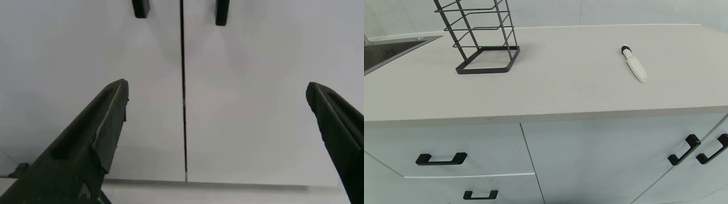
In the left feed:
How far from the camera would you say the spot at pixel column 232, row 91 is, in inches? 12.4 in
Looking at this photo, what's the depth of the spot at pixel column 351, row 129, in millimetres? 84 mm
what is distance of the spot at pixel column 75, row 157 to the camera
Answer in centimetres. 7.9 cm
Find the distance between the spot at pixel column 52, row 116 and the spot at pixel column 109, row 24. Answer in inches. 9.4 in
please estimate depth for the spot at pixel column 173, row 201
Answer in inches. 24.3 in
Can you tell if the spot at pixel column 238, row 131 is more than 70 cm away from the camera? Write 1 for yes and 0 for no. 0
